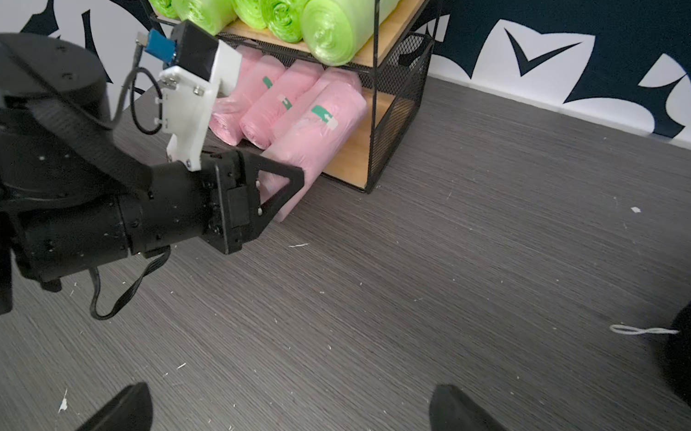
depth offset pixel (533, 122) relative to pixel (209, 311):
12.6 cm.
pixel (225, 82) vs pixel (191, 18) closest:
Pixel (225, 82).
the top board seen at (410, 2) depth:
29.6 cm.
3D dist the top board seen at (410, 2) to pixel (225, 82):
18.6 cm.
pixel (539, 41) distance from lens:
44.7 cm.
pixel (225, 136) distance from lens:
43.3 cm.
real distance pixel (209, 311) to pixel (310, 81):
31.2 cm.
depth to pixel (310, 81):
43.3 cm.
